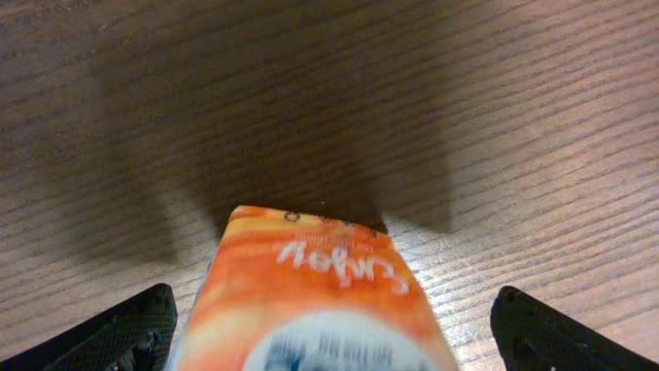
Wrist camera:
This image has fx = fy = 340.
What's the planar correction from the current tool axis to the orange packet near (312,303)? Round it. left: 0 cm, then up: 2 cm
